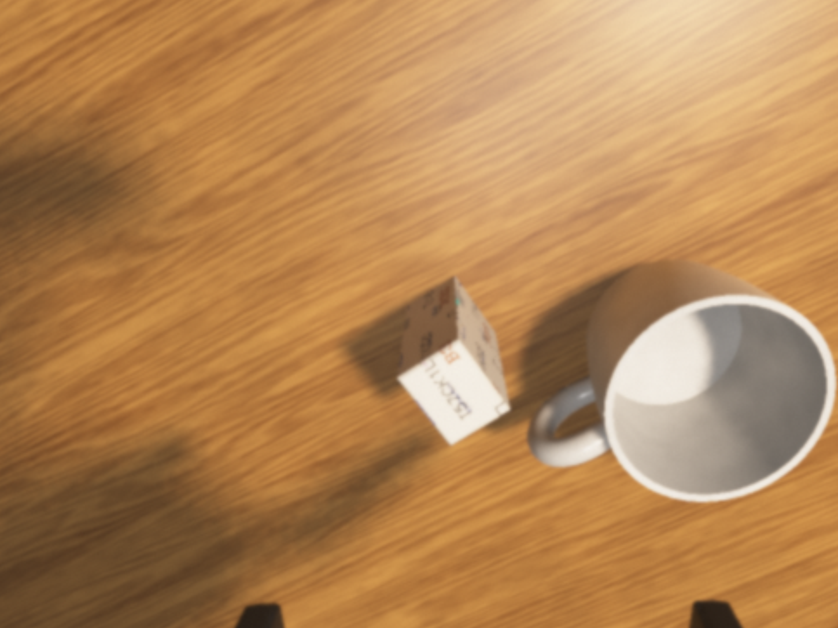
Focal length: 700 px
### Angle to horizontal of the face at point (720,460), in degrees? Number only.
87

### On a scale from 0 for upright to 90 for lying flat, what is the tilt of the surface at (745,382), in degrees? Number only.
8

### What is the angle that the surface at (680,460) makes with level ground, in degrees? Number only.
86

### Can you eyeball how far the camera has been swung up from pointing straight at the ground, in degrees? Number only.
20

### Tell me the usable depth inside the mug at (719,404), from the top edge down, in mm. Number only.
55

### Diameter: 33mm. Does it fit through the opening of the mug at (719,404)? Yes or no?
yes

